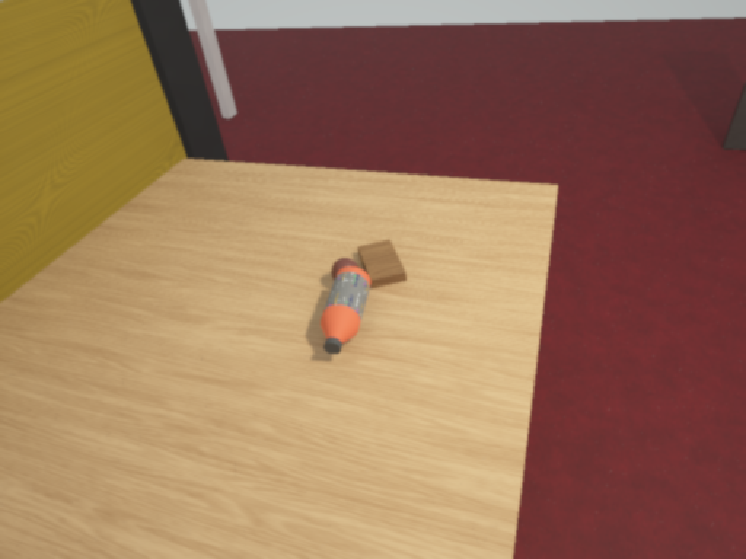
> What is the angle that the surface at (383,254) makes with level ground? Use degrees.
0°
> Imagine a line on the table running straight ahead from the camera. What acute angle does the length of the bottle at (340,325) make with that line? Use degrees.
14°
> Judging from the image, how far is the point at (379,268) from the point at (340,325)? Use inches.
8 in
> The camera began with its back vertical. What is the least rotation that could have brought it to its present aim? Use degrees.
39°
